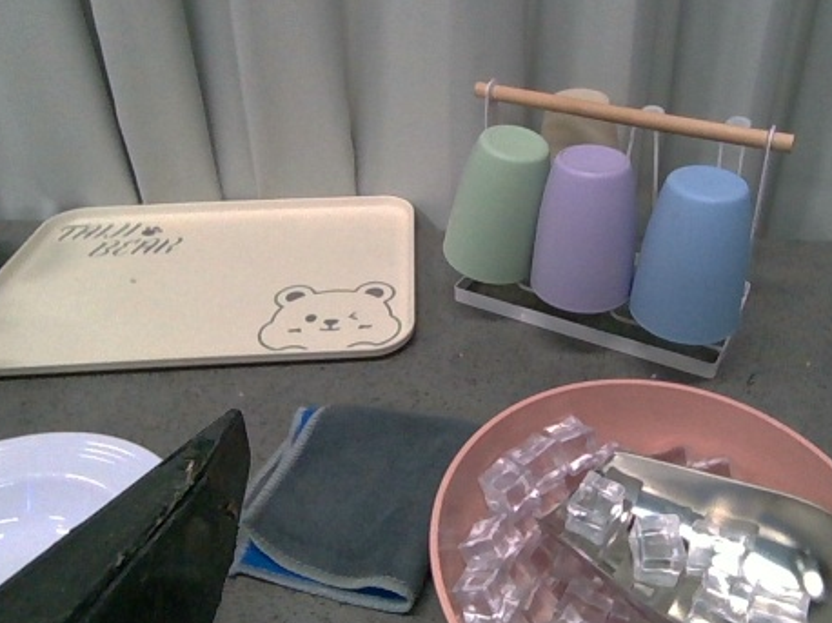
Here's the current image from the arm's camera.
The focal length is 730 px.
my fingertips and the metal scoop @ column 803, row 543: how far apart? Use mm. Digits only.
262
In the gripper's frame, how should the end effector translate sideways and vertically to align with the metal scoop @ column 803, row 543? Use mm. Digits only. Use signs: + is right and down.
133, 185
